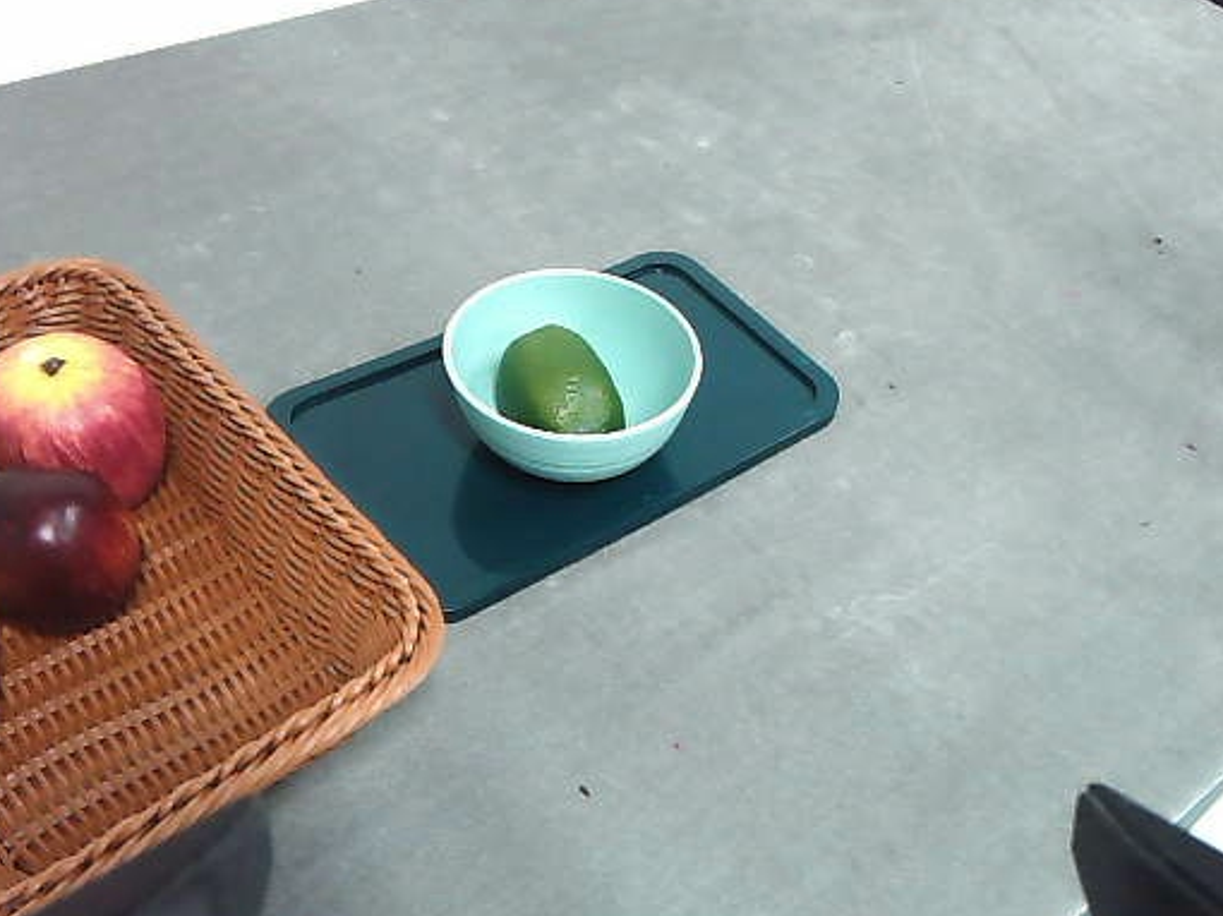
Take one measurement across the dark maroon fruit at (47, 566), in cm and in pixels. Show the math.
True size ≈ 6.3 cm
Edge pixels: (47, 471), (47, 631)
Apparent size = 631 − 471 = 160 px
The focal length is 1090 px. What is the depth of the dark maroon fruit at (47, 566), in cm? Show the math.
Depth = focal length × true size ÷ apparent size = 1090 × 6.3 ÷ 160 = 42.9 cm
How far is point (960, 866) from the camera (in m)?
0.43
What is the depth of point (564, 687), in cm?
46.3
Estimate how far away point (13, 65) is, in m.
0.70
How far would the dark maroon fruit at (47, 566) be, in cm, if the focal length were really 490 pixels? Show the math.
Depth = focal length × true size ÷ apparent size = 490 × 6.3 ÷ 160 = 19.3 cm
